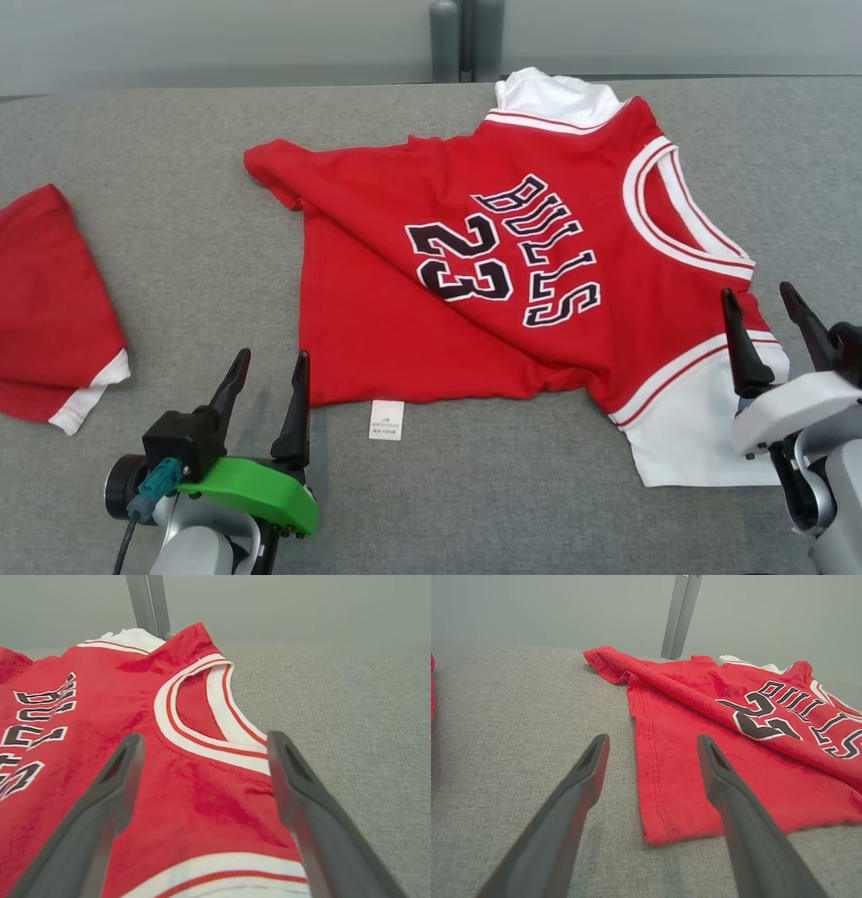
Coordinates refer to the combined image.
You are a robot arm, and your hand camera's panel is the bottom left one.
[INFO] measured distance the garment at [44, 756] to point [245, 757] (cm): 13
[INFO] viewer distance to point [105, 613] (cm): 65
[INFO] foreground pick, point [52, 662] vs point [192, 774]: point [192, 774]
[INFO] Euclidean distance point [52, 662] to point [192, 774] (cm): 21
